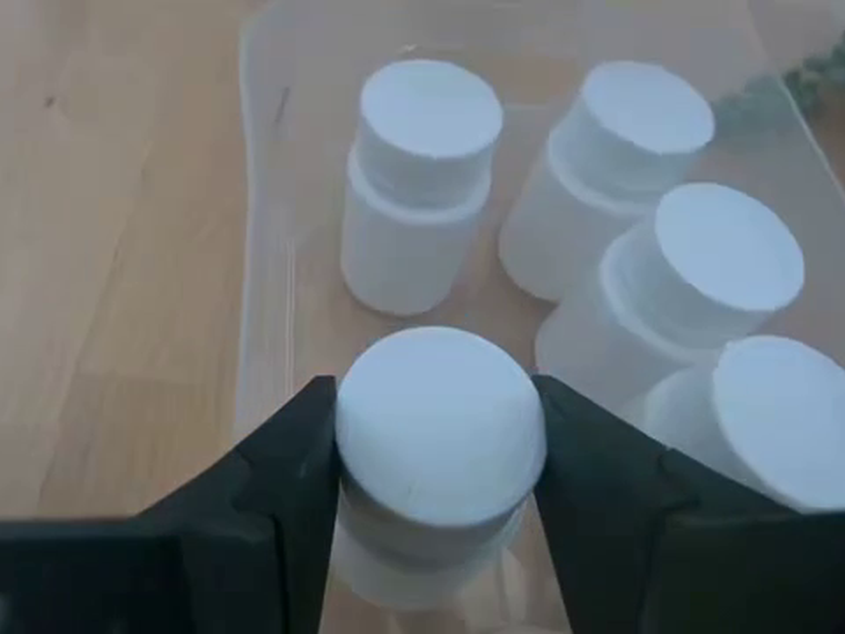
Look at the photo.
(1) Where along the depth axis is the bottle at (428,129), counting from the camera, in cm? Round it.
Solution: approximately 14 centimeters
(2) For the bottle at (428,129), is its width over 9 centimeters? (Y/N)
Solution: N
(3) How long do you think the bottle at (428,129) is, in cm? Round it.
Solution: approximately 8 centimeters
